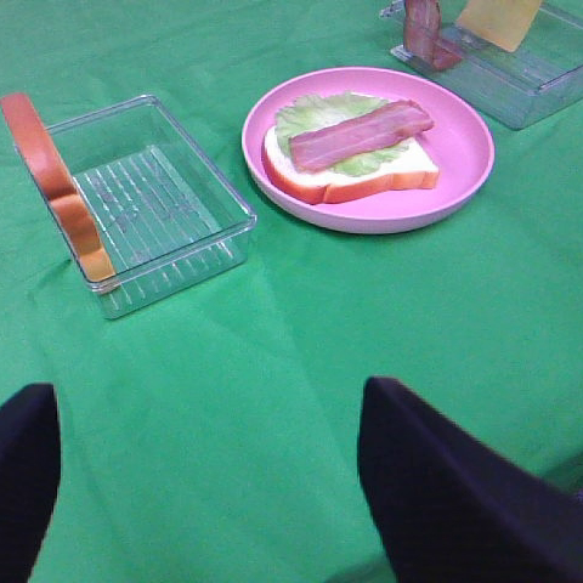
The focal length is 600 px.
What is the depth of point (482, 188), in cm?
51.4
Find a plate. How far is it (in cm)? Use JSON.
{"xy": [458, 145], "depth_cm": 53.3}
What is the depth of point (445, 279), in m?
0.45
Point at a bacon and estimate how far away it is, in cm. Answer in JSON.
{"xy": [398, 120], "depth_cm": 52.2}
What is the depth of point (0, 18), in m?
0.76
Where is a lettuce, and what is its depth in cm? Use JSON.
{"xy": [312, 112], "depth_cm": 55.3}
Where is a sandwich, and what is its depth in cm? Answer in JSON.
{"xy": [345, 146], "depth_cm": 50.2}
